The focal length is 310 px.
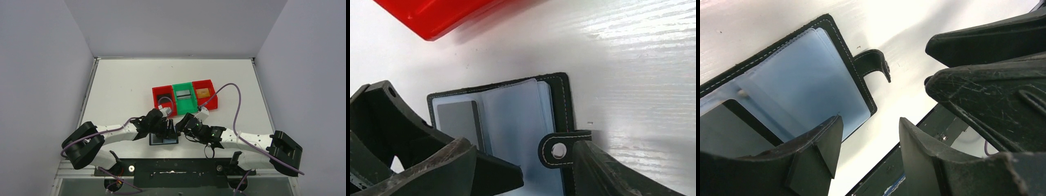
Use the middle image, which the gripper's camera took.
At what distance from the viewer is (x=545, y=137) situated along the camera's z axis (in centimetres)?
21.0

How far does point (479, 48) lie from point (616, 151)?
14.1 cm

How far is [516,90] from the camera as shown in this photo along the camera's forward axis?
9.20 inches

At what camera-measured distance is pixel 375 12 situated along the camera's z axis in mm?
362

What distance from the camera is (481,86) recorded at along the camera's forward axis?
0.266 meters

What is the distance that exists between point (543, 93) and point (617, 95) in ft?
0.173

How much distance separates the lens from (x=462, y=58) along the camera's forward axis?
0.278m

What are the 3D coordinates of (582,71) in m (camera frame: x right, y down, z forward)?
(0.040, -0.018, 0.205)

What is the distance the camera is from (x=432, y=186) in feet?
0.292

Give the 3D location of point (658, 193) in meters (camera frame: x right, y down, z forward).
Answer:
(0.036, 0.026, 0.080)

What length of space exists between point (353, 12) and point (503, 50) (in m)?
0.261

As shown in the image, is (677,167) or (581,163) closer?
(581,163)

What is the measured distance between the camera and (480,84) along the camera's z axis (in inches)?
10.58

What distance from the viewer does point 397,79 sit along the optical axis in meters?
0.348

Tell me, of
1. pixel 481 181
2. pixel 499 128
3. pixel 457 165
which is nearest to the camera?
pixel 457 165

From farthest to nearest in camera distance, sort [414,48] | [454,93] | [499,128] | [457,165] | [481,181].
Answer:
[414,48]
[454,93]
[499,128]
[481,181]
[457,165]

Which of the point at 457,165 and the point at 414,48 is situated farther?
the point at 414,48

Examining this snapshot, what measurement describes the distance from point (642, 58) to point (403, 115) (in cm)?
15.3

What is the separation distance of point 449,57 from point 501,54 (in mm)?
65

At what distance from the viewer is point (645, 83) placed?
0.181 m

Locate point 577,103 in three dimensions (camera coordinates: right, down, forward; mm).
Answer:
(38, 4, 210)

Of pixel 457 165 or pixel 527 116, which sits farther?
pixel 527 116

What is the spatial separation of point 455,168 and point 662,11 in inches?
5.51
